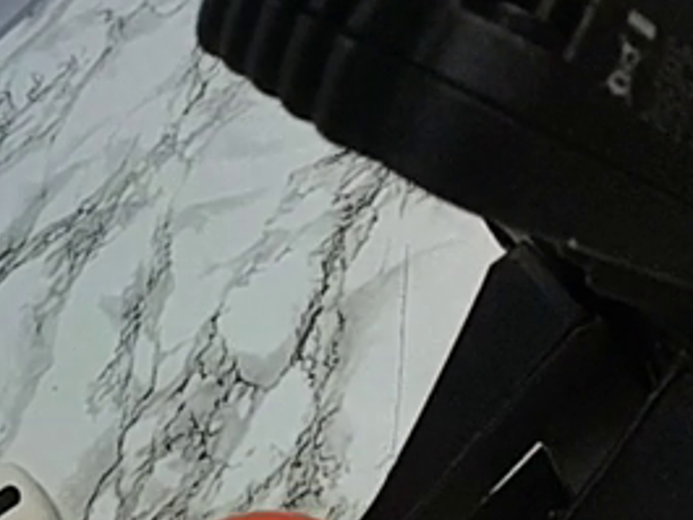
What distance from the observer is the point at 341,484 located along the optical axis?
1.204ft

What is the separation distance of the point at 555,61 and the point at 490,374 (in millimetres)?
81

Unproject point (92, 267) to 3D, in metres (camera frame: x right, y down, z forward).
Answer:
(-0.140, 0.005, 0.475)

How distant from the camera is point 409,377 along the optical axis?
393 millimetres

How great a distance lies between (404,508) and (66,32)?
0.589 metres

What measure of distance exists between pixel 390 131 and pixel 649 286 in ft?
0.240

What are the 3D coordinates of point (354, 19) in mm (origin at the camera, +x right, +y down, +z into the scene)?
(1, -15, 54)

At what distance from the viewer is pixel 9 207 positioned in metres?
0.523

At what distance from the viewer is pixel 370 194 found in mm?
466

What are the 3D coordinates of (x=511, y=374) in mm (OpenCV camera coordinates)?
(24, 17, 127)

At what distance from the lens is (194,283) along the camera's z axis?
45.4cm

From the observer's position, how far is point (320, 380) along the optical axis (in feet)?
1.318

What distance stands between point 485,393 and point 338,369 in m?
0.277

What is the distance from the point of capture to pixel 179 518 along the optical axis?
37.0 cm

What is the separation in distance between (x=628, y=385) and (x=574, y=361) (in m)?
0.017

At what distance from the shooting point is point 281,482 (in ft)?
1.223

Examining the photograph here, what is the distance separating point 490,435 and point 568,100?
0.263 feet

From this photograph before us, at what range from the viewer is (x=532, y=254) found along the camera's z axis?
0.434 ft
